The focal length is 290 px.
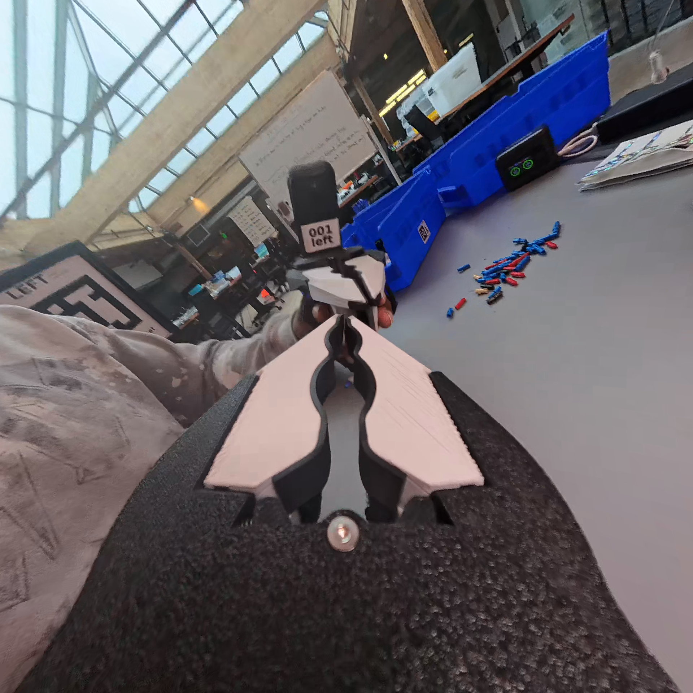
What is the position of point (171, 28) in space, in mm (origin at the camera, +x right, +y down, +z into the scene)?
(-2671, -4870, 4450)

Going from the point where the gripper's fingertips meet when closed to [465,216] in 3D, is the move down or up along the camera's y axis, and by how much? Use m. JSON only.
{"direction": "up", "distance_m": 0.226}

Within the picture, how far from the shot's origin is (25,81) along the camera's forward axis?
403.5 cm

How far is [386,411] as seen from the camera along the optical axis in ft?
0.269

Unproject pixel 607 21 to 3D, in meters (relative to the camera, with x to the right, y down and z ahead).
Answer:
(3.308, -4.118, 3.688)

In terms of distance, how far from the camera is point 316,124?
2.146 meters

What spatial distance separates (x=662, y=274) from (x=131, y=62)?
705.4 cm

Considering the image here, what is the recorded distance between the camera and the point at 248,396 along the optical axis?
3.41 inches

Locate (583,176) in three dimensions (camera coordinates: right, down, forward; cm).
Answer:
(30.2, -21.7, 37.1)

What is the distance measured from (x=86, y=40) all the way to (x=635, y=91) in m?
7.055

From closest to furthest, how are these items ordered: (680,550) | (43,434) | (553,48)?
(680,550) < (43,434) < (553,48)

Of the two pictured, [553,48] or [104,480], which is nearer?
[104,480]

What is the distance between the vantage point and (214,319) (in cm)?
367.3

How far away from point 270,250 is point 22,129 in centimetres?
389.8

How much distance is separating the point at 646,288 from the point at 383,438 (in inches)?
9.41

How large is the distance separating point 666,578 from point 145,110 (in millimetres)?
7318

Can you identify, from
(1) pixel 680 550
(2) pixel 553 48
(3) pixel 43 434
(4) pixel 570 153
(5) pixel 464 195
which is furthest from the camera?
(2) pixel 553 48

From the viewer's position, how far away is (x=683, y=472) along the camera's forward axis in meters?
0.123

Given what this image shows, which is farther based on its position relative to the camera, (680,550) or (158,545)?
(680,550)

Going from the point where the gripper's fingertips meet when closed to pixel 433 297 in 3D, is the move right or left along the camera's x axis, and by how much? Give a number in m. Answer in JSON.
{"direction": "right", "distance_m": 0.113}

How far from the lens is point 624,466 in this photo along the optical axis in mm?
137

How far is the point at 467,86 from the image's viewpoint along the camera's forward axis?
11.670ft

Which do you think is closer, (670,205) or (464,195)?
(670,205)

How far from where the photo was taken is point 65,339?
319 mm

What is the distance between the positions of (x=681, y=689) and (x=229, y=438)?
157 millimetres

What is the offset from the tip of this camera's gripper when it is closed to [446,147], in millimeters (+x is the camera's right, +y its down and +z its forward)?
(227, -437, 507)

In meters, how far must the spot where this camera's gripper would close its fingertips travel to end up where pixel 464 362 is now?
0.148
